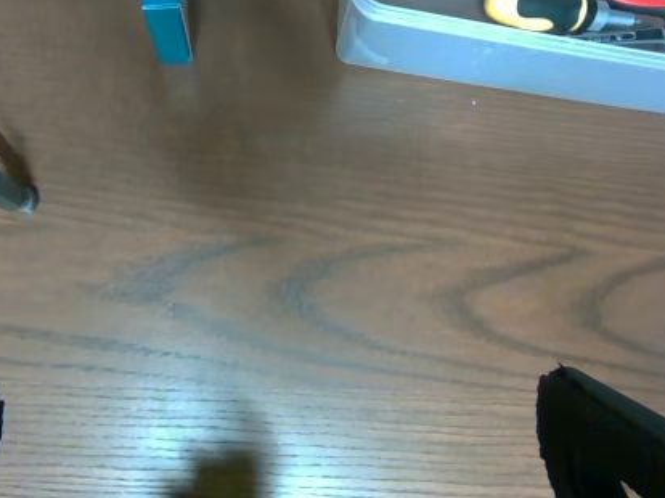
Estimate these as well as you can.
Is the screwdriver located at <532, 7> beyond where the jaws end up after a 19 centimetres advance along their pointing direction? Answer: yes
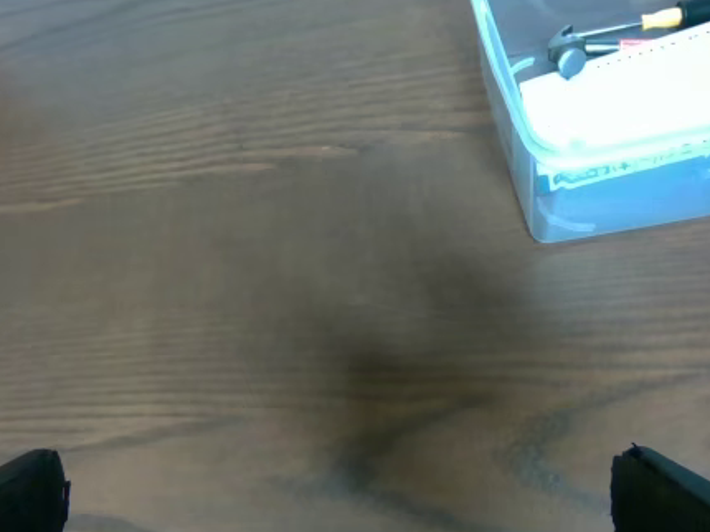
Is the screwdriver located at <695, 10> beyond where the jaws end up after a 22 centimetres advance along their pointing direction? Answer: yes
